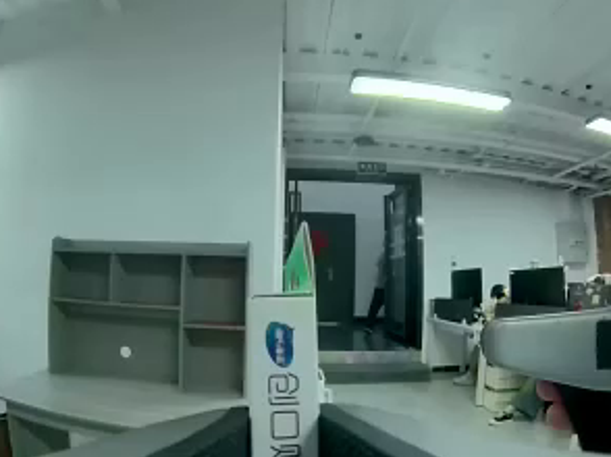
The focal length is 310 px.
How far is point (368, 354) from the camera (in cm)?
373.3
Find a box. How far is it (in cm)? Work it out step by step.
Location: (281, 320)
Opposite edges: (249, 416), (318, 413)
Size in pixels = sqrt((318 - 249)^2 + (416 - 413)^2) = 69 px
Physical size: about 2.2 cm
Depth = focal length * physical size / size in pixels = 310 * 2.2 / 69 = 9.9 cm
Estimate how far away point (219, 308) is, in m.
1.247
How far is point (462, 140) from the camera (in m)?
2.842
